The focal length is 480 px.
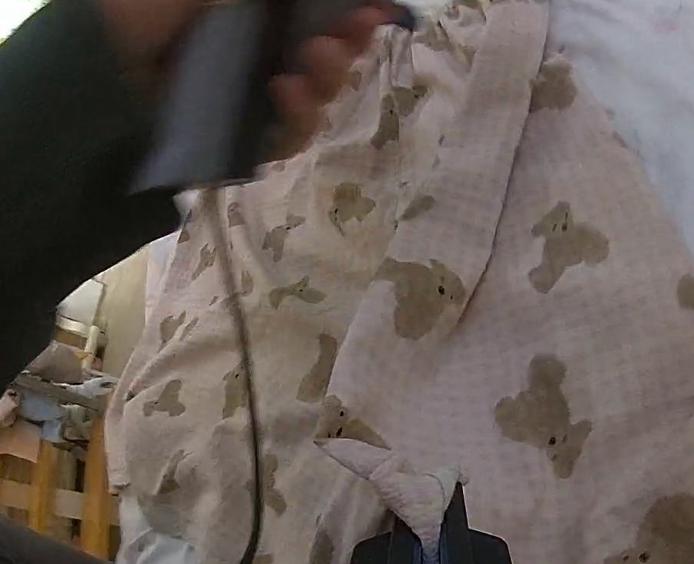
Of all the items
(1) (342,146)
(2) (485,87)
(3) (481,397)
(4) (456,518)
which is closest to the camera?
(4) (456,518)

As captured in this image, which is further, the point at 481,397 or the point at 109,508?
the point at 109,508

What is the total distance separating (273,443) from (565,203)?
203mm

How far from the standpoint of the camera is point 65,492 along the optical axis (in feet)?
4.494

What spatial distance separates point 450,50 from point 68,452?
1.693 meters

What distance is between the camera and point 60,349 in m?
1.435

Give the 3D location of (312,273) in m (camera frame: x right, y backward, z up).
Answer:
(-0.023, -0.309, 0.006)

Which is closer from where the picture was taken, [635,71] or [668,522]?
[668,522]

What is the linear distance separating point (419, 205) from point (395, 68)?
17.7cm

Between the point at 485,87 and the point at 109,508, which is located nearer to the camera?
the point at 485,87

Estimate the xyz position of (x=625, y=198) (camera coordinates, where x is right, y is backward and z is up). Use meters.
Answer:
(0.119, -0.182, 0.042)

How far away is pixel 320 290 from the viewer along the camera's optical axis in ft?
0.965

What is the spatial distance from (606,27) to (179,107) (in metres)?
0.256

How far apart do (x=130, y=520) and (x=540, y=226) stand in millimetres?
390

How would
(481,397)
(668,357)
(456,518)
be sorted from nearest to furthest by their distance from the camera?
(456,518) → (668,357) → (481,397)

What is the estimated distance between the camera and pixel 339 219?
12.32 inches

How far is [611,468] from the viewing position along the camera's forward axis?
130mm

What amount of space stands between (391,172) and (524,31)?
5.20 inches

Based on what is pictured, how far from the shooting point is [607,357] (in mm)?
152

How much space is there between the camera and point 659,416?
12.9 cm

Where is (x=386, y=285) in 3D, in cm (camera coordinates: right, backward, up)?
(1.8, -21.6, -0.2)

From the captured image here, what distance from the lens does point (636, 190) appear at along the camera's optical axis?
0.592 ft

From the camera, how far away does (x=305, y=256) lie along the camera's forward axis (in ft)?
1.070
